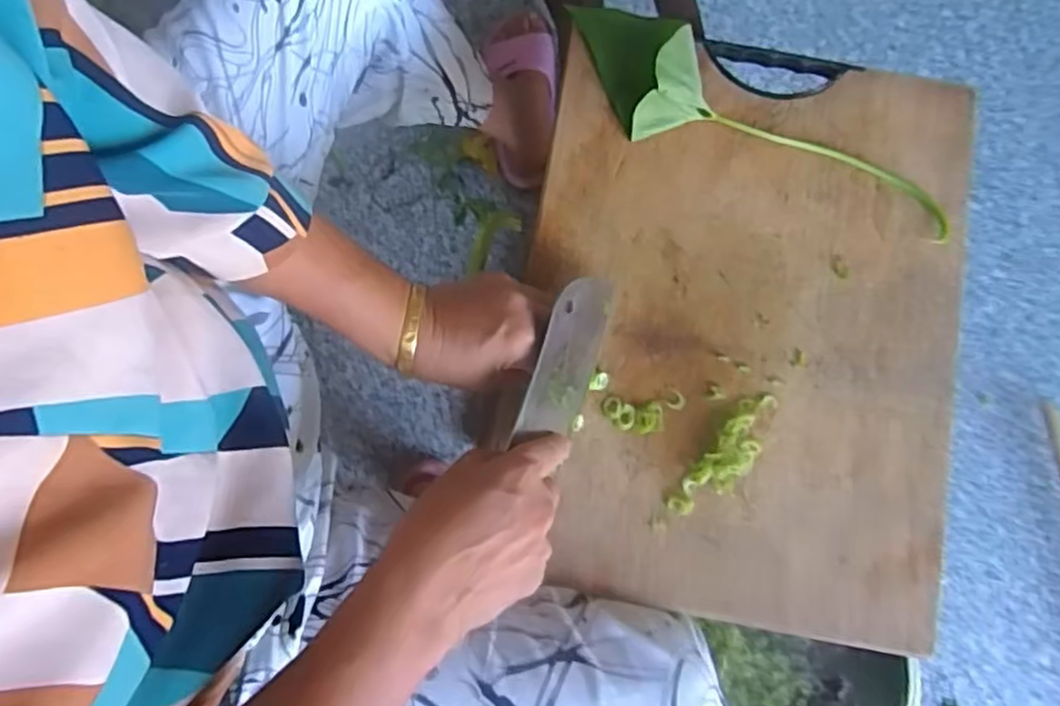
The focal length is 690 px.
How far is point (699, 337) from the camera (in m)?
0.468
